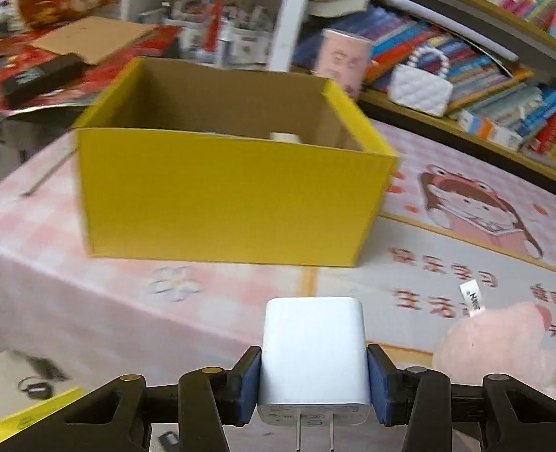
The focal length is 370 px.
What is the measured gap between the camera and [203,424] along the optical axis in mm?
72

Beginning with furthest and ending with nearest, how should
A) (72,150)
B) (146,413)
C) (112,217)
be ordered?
1. (72,150)
2. (112,217)
3. (146,413)

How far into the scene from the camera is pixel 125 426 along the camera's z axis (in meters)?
0.067

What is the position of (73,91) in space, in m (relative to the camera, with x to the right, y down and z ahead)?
(-0.352, -0.234, 0.542)

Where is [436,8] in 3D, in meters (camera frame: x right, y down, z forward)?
(0.329, -0.489, 0.668)

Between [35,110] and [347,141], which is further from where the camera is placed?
[35,110]

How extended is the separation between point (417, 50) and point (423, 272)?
0.555m

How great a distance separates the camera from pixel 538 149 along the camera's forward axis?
0.762m

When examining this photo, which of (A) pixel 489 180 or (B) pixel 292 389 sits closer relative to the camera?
(B) pixel 292 389

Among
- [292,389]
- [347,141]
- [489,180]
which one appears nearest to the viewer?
[292,389]

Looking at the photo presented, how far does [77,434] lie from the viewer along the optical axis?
0.202ft

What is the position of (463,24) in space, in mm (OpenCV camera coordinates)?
(396, -466, 677)

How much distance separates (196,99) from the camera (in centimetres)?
43.8

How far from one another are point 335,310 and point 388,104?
689 millimetres

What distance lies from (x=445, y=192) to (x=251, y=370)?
508mm

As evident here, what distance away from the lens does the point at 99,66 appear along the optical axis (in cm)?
60.3

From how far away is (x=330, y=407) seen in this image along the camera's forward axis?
118mm

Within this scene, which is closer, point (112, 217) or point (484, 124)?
point (112, 217)

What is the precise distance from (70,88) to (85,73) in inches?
2.13

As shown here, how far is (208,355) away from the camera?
277 mm

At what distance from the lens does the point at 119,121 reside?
0.338m

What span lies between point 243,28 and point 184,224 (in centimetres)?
73.0

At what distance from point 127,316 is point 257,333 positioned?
0.350 feet
